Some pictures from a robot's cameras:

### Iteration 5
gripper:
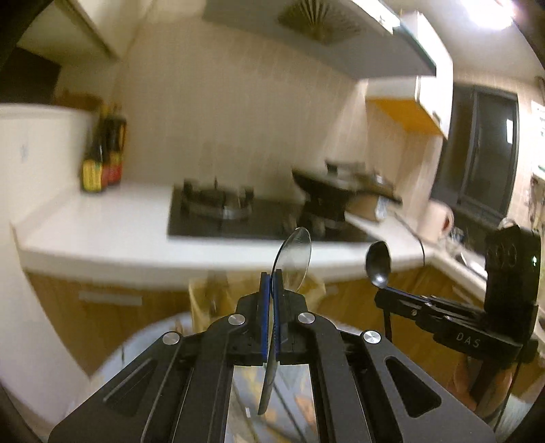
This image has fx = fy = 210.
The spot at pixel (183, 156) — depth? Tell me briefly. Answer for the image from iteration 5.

30.1 in, roughly.

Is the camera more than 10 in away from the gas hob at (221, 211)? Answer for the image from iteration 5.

Yes


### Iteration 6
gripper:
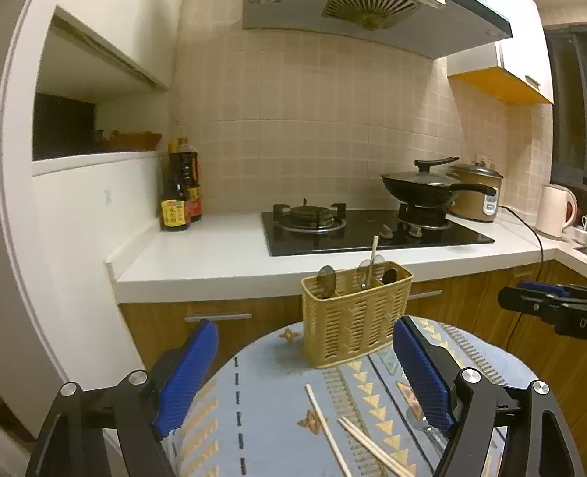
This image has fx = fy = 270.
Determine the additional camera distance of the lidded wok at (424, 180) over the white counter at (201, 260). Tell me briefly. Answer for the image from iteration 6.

Close to 7.9 in.


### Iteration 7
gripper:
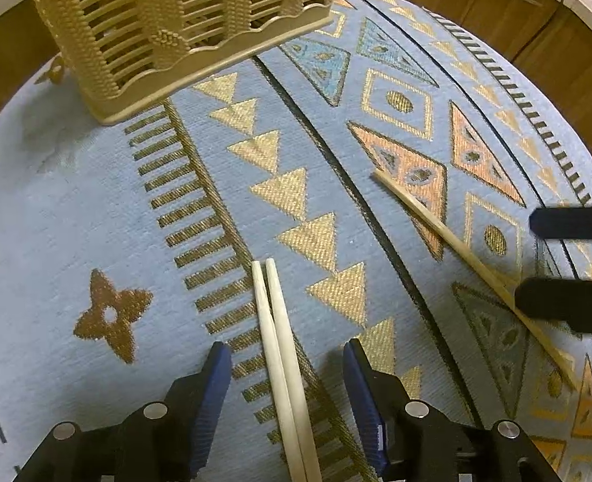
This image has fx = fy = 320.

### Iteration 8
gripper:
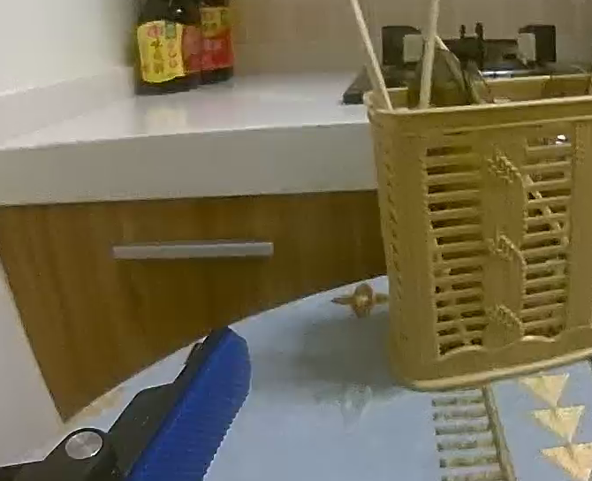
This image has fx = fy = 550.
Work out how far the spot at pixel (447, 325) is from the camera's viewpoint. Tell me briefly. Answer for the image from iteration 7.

About 5.2 in.

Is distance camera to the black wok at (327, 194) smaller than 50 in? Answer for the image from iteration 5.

Yes

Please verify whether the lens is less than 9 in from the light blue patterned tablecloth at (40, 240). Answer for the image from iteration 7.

Yes

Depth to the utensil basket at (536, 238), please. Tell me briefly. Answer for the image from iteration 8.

Close to 9.1 in.

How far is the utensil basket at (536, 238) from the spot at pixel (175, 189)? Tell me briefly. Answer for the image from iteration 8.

About 10.7 in, straight-line.

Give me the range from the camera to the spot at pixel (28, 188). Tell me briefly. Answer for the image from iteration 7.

Maybe 5.3 in.

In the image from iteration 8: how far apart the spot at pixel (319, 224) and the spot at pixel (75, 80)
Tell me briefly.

About 15.2 in apart.

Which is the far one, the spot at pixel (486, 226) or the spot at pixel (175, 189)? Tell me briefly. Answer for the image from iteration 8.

The spot at pixel (175, 189).

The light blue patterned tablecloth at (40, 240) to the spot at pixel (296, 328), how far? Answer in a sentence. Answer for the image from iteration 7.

I get 5.4 in.

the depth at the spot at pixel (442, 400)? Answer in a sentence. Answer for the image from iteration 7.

It's 4.7 in away.

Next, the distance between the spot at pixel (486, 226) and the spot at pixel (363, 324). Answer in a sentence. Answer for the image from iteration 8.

I get 5.1 in.

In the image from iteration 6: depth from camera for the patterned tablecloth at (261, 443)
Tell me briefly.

Estimated at 10.9 in.

